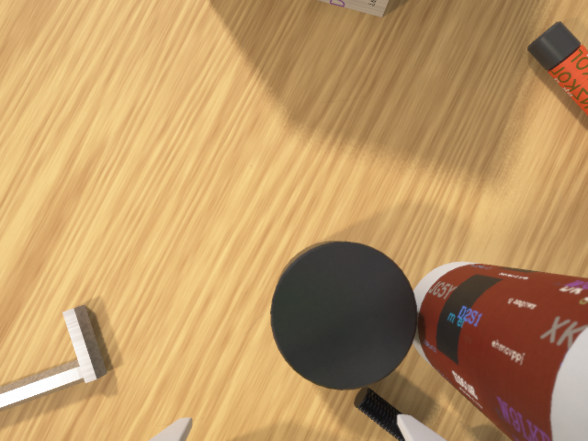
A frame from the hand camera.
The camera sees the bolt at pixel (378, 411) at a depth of 15.6 cm.
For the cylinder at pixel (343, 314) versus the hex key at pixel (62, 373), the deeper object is the hex key.
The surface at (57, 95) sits 17.5 cm from the camera.
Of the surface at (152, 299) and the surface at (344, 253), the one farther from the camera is the surface at (152, 299).
